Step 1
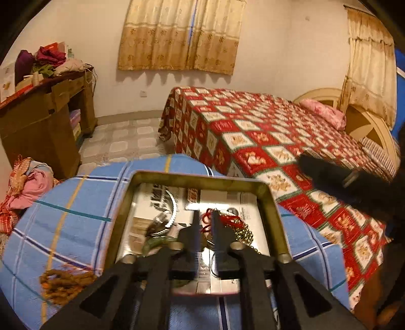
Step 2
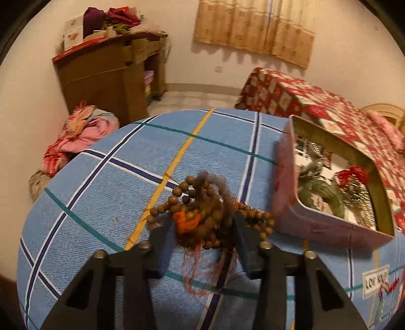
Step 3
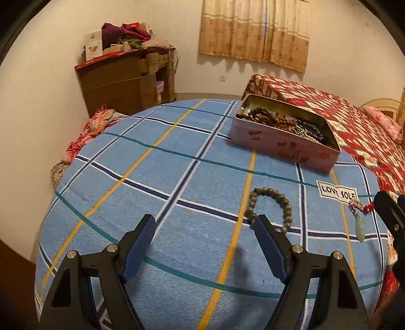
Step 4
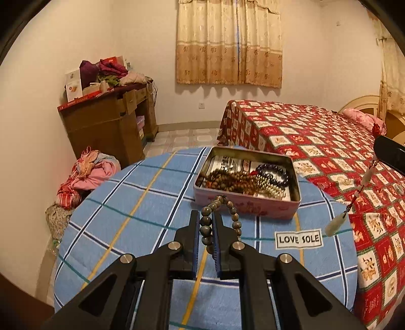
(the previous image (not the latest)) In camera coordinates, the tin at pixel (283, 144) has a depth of 22.2 centimeters.
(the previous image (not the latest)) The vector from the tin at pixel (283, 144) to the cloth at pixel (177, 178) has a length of 17.1 centimeters.
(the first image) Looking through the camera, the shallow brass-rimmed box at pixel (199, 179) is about 22.3 centimeters away.
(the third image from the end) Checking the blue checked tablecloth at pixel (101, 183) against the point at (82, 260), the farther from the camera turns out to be the blue checked tablecloth at pixel (101, 183).
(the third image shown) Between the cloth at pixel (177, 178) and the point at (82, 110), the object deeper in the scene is the point at (82, 110).
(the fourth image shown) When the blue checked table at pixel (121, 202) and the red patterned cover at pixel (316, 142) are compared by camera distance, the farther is the red patterned cover.
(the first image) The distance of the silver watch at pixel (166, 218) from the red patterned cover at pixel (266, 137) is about 43.0 centimeters.
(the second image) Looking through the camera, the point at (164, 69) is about 151.3 centimeters away.
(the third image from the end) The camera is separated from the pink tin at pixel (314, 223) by 10.0 centimeters.
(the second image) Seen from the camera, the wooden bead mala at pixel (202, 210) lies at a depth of 10.8 centimeters.
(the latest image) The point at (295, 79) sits 176.4 centimeters from the camera.
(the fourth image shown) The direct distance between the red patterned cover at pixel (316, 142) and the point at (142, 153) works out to 140.8 centimeters.
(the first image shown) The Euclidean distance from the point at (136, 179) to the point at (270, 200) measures 19.5 centimeters.
